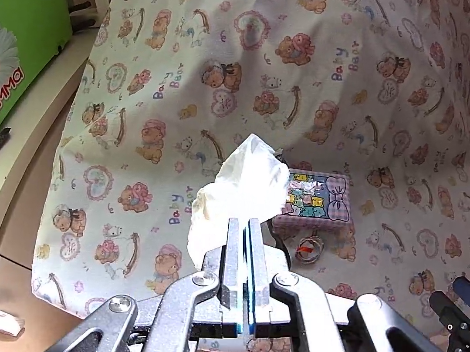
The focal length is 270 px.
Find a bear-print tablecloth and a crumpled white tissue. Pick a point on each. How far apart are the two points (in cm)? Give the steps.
Bear-print tablecloth: at (285, 39), depth: about 21.5 cm
Crumpled white tissue: at (241, 192), depth: about 13.6 cm
Difference across the image: about 12.6 cm
Depth difference = 21.5 - 13.6 = 7.9 cm
Total distance = sqrt(difference across the image^2 + depth difference^2) = sqrt(12.6^2 + 7.9^2) = 14.9 cm
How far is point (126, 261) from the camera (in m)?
0.210
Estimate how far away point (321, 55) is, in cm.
21.9
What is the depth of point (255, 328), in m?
0.065
